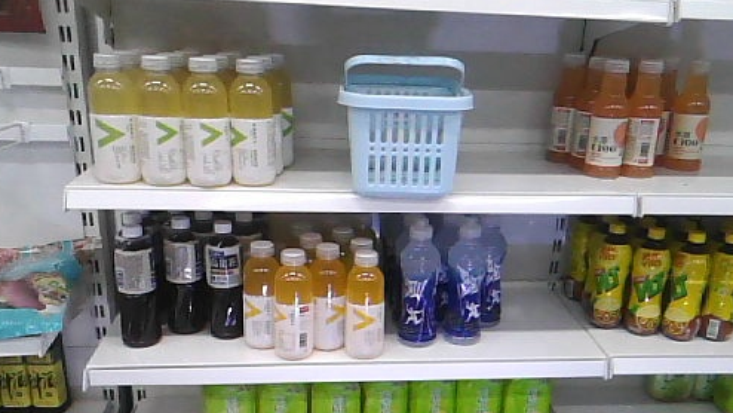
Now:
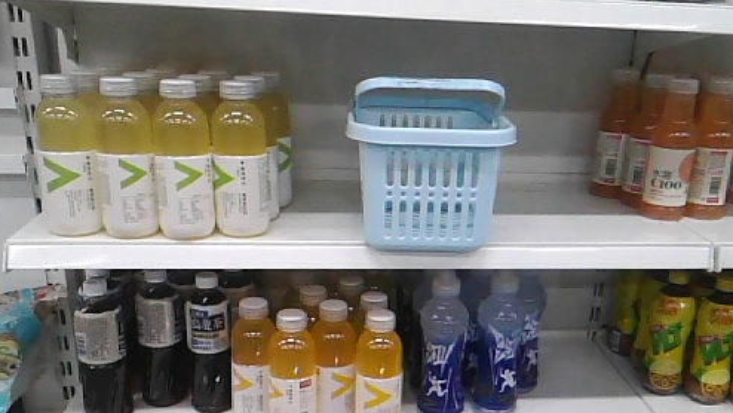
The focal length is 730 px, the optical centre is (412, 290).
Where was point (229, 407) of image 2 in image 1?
[241, 333]
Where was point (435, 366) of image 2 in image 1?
[412, 298]
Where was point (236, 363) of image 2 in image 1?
[248, 294]
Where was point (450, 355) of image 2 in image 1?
[424, 289]
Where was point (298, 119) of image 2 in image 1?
[299, 96]
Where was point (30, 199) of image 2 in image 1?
[71, 164]
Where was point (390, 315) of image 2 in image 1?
[375, 254]
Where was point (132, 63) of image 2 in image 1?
[162, 46]
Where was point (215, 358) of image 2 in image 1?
[230, 293]
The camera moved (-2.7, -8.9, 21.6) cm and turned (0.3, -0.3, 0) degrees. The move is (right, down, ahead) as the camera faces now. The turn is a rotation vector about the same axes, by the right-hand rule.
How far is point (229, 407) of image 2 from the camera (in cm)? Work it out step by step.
Same point in image 1: (241, 333)
Lens distortion: small
Corrected for the turn = (241, 333) rotated by (-0.3, 0.3, 0) degrees = (245, 337)
Disparity in y = 337 - 407 = -70 px
Pixels from centre = 337 - 290 = 47 px
Depth = (focal length * move down - pixels from centre * move ahead) / disparity = (730 * (-8.9) - 47 * 21.6) / (-70) = (-6497 - 1015.2) / (-70) = -7512.2 / (-70) = 107.3 cm
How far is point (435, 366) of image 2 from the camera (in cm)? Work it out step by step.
Same point in image 1: (412, 298)
Lens distortion: small
Corrected for the turn = (412, 298) rotated by (-0.3, 0.3, 0) degrees = (416, 302)
Disparity in y = 302 - 366 = -64 px
Pixels from centre = 302 - 290 = 12 px
Depth = (focal length * move down - pixels from centre * move ahead) / disparity = (730 * (-8.9) - 12 * 21.6) / (-64) = (-6497 - 259.2) / (-64) = -6756.2 / (-64) = 105.6 cm
